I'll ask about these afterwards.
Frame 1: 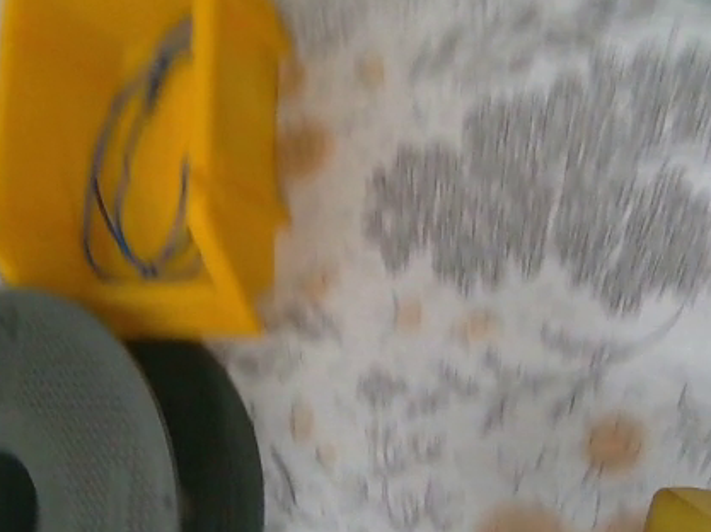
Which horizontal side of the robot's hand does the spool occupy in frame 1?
Left
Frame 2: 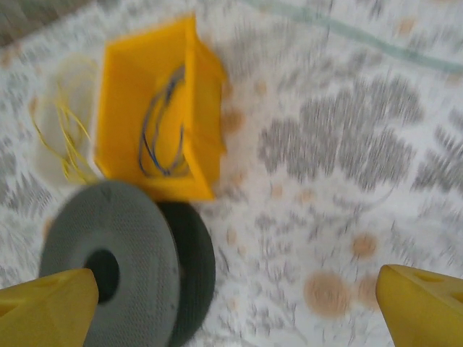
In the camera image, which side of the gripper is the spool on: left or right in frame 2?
Left
